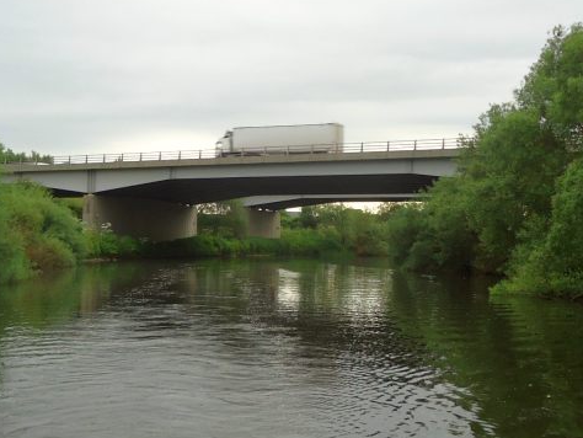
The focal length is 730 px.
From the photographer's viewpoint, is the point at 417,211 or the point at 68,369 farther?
the point at 417,211

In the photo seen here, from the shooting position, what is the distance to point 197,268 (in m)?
58.6

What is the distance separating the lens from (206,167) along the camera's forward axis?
6436cm

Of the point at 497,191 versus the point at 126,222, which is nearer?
the point at 497,191

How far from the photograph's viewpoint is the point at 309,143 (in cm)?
6590

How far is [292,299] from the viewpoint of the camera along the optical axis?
33.4 meters

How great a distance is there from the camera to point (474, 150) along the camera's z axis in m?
48.8

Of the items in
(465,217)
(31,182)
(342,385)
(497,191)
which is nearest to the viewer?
(342,385)

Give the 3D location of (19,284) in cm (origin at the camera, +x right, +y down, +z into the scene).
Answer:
(-1403, 339, 3722)

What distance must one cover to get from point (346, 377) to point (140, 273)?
3685 cm

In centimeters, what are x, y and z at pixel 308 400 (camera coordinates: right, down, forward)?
(30, 328, 1331)

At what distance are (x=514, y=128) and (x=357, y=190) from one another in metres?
40.9

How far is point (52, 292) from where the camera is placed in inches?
1340

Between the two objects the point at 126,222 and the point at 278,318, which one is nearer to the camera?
the point at 278,318

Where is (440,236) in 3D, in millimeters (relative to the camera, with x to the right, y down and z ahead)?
(10452, 1241, 51624)

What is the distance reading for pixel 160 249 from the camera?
77693mm

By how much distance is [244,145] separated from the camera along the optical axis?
69422 millimetres

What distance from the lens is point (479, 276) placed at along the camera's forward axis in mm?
51662

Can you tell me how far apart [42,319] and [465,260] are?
35.9 meters

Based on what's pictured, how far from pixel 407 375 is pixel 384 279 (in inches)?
1336

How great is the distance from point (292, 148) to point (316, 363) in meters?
50.7

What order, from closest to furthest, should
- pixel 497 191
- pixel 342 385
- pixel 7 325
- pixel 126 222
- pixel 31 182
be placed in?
pixel 342 385
pixel 7 325
pixel 497 191
pixel 31 182
pixel 126 222

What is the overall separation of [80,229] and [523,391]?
48.1m
